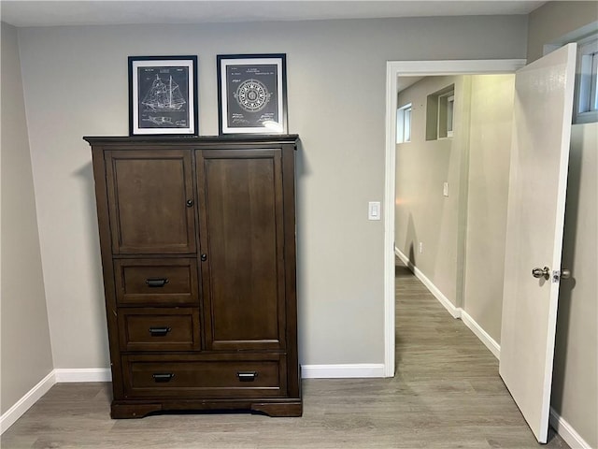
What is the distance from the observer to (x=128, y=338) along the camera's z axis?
245cm

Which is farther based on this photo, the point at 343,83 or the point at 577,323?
the point at 343,83

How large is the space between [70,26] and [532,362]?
328cm

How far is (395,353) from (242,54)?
238 centimetres

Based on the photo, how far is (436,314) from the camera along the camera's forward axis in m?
4.02

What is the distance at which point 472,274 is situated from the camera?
3650mm

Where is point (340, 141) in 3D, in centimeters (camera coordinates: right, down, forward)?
(26, -52, 269)

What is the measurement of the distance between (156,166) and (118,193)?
10.1 inches

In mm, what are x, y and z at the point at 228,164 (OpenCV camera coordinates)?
(-377, -322, 2277)

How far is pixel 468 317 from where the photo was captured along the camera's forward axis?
3727 millimetres

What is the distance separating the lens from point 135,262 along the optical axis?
2365 mm

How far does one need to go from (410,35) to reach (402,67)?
0.65 ft

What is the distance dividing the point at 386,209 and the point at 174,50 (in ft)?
5.39

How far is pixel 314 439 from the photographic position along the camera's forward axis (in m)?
2.30

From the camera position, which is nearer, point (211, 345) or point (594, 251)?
point (594, 251)

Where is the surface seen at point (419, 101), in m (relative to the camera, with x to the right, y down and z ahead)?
(1.42, -1.45, 5.04)

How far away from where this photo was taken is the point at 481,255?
3.46 m

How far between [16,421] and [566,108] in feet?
11.1

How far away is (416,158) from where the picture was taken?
17.3ft

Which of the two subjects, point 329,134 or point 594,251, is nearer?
point 594,251

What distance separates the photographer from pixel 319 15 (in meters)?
2.48
